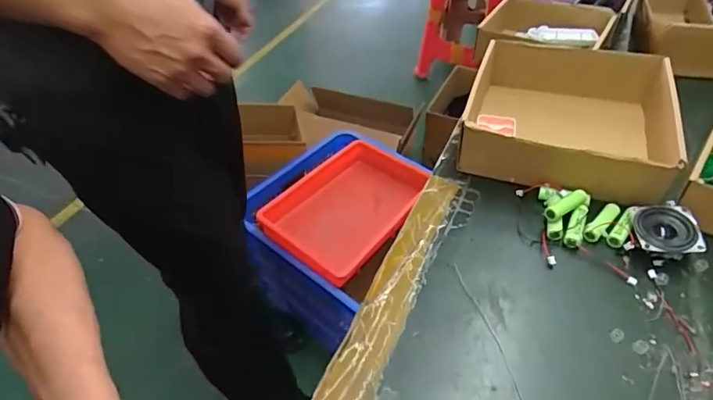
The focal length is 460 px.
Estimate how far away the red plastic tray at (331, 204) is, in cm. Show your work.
Opposite edges: (391, 153), (292, 254)
True size ≈ 32.5 cm
Size in the image = √((391 − 292)² + (254 − 153)²) = 141 px
Distance = focal length × true size / size in the image = 460 × 32.5 / 141 = 106.0 cm
